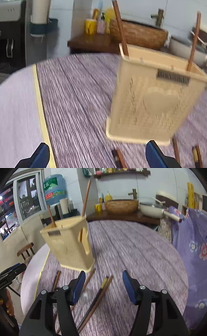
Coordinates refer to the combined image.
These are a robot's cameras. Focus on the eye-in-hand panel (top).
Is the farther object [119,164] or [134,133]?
[134,133]

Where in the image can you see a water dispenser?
[4, 41]

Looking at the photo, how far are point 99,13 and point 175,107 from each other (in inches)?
41.71

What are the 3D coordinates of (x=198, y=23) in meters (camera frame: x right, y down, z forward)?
(0.182, -0.122, 0.233)

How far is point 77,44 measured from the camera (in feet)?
2.711

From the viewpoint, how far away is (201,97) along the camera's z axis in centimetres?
47.4

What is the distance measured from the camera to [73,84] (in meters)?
0.403

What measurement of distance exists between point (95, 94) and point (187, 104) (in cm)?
22.5

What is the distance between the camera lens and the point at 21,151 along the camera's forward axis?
20.0 centimetres

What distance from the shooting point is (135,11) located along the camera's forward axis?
1.086 metres

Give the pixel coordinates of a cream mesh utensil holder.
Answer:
(153, 100)

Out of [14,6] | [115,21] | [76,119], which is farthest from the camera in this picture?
[115,21]

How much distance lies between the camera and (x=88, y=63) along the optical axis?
54.4 cm

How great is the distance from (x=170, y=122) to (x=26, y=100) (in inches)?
11.85

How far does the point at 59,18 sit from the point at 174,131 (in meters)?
0.854

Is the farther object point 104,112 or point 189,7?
point 189,7

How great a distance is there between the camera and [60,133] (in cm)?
25.0

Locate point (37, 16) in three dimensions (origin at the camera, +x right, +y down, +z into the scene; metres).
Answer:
(-0.309, -0.333, 0.624)

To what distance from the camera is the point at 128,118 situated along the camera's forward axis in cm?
23.2
